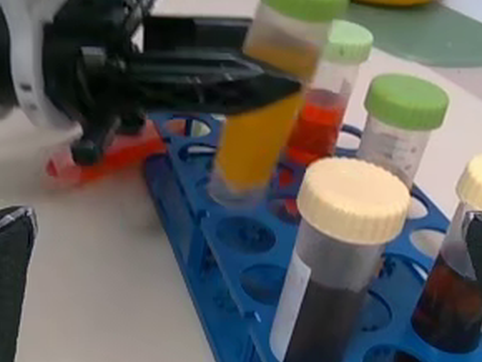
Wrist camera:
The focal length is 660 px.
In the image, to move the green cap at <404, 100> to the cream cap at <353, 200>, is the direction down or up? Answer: Down
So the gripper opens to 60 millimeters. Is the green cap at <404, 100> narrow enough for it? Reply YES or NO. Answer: YES
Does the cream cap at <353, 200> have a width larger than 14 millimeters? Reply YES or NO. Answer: YES
